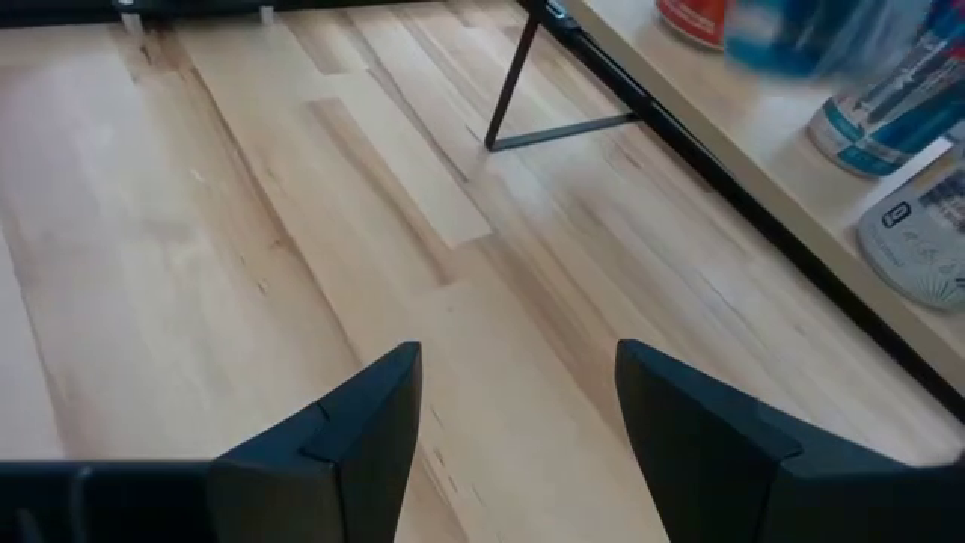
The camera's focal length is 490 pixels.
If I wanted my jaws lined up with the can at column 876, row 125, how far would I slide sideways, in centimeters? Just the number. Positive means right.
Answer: +19.1
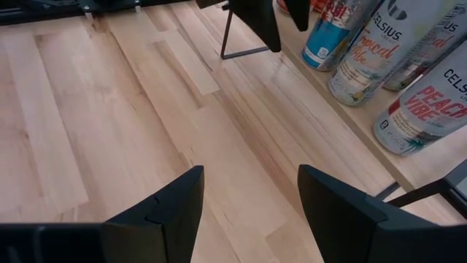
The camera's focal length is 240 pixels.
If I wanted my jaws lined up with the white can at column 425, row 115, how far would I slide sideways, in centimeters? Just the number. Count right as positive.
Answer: +17.5
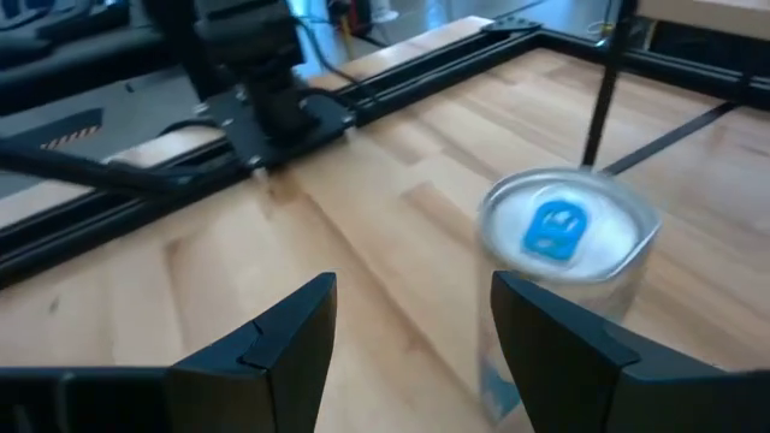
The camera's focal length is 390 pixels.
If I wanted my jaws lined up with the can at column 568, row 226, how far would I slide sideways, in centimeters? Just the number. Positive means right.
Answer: +4.5
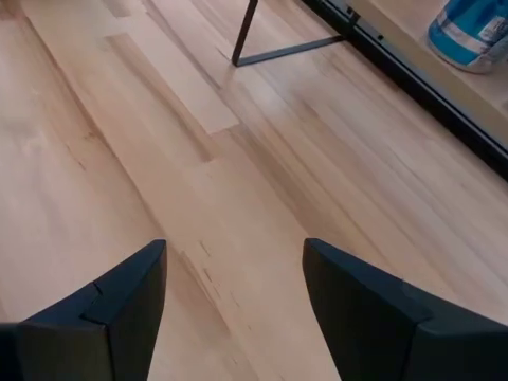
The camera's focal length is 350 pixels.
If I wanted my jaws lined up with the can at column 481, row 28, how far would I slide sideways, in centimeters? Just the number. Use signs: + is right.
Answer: +15.6
